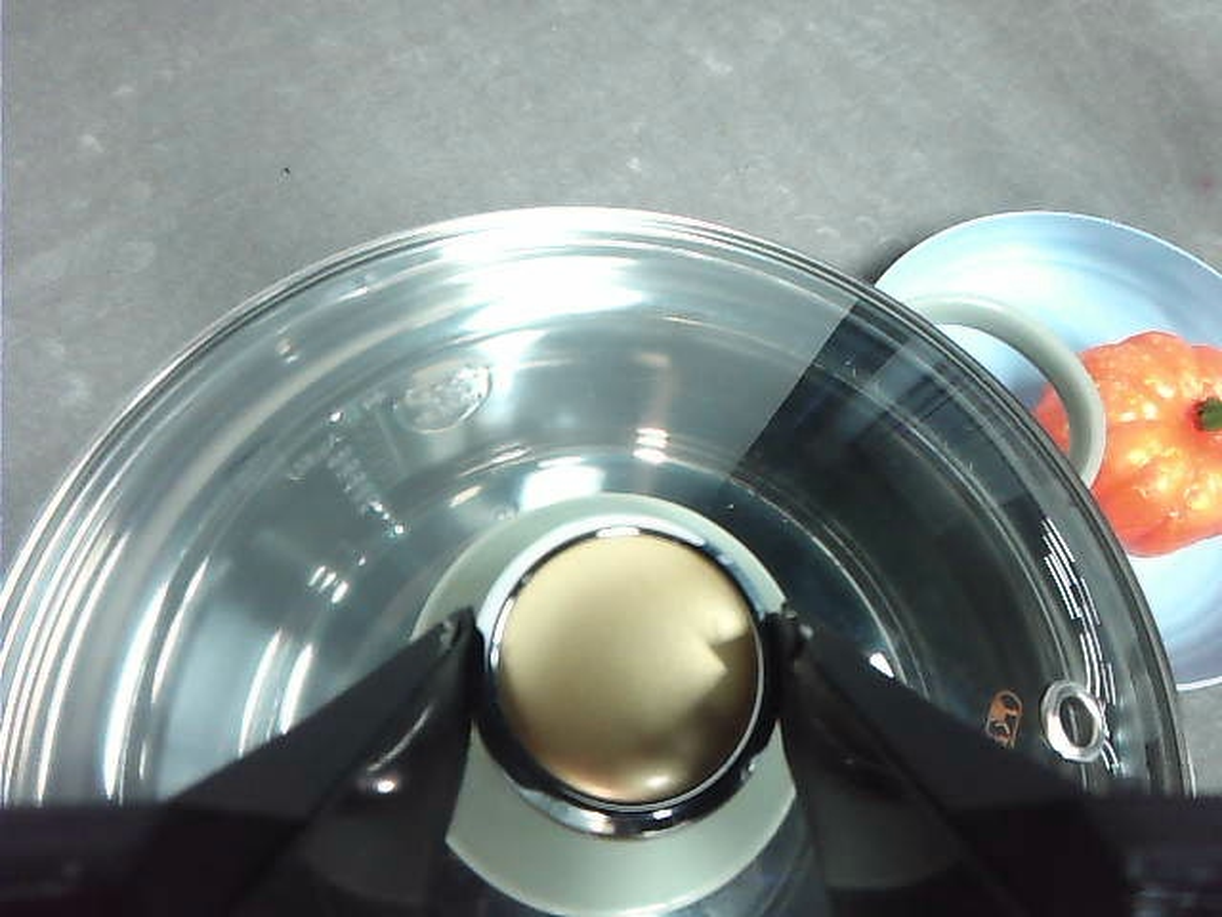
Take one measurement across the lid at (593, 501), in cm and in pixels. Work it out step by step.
Physical span ≈ 21.5 cm
Edges: (47, 507), (1088, 497)
Apparent span = √((1088 - 47)² + (507 - 497)²) = 1041 px
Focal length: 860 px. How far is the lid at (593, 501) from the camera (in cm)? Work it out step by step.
Distance from the camera = focal length × physical span / apparent span = 860 × 21.5 / 1041 = 17.8 cm
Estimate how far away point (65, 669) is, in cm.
16.7
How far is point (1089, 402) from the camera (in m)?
0.231
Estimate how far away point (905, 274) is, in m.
0.377
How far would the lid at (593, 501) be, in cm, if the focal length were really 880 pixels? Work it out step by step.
Distance from the camera = focal length × physical span / apparent span = 880 × 21.5 / 1041 = 18.2 cm
